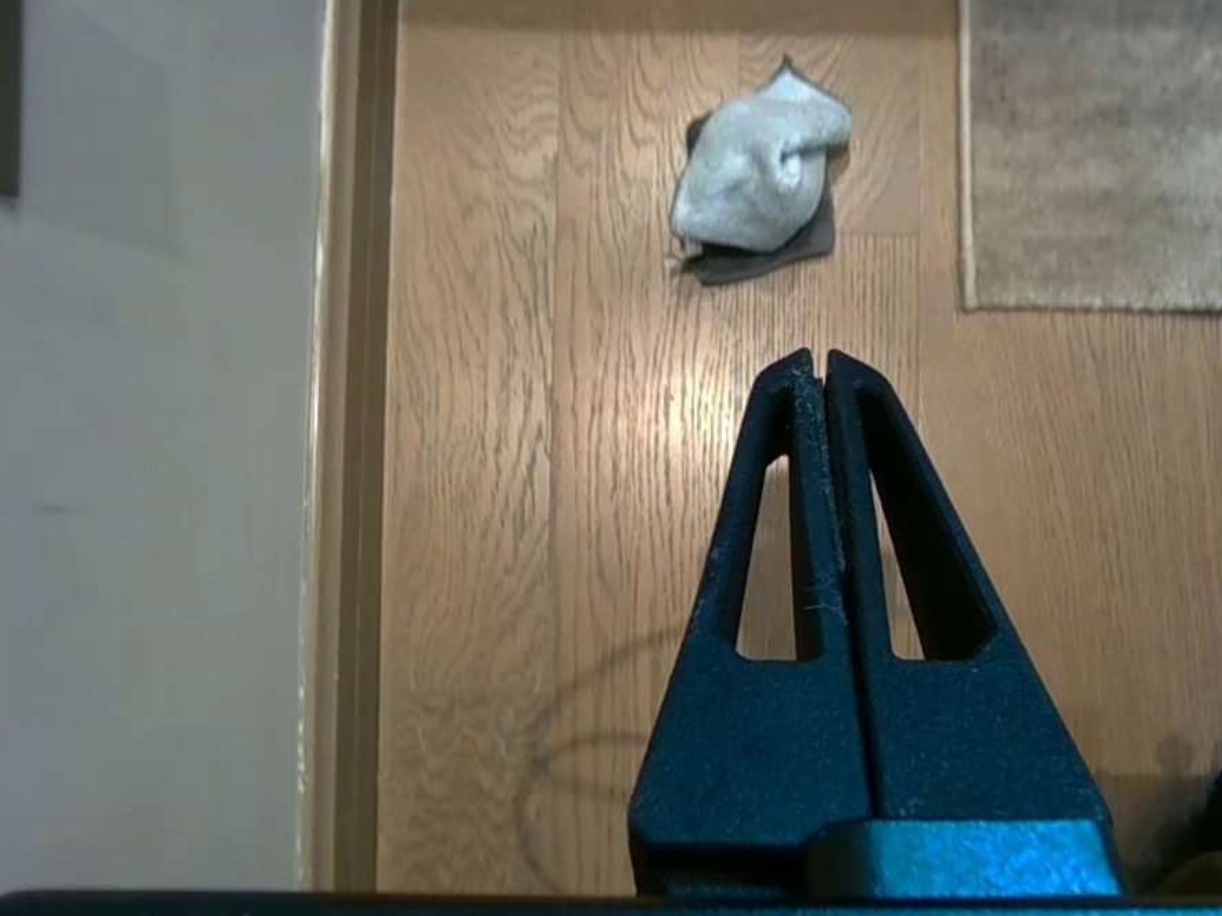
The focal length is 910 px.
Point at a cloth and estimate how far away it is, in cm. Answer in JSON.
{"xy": [758, 173], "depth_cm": 52.9}
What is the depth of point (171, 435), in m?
0.42
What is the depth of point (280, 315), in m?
0.51
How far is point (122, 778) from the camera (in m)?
0.40
